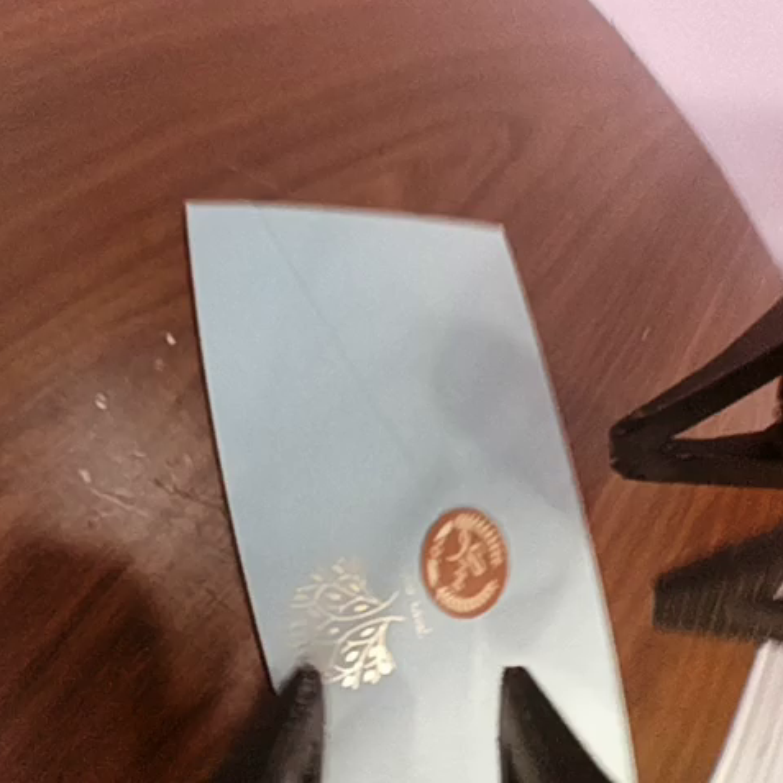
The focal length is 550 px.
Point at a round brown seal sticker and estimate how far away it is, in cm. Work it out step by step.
Position in the image: (463, 552)
Edges: (464, 508), (464, 618)
Size in the image = 618 - 508 = 110 px
True size ~ 3.1 cm
Depth = focal length * true size / size in the image = 550 * 3.1 / 110 = 15.5 cm
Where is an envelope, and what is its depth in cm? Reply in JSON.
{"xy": [412, 537], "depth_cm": 14.1}
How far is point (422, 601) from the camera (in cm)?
13.7
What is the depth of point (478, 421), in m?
0.16
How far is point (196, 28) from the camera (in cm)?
14.5
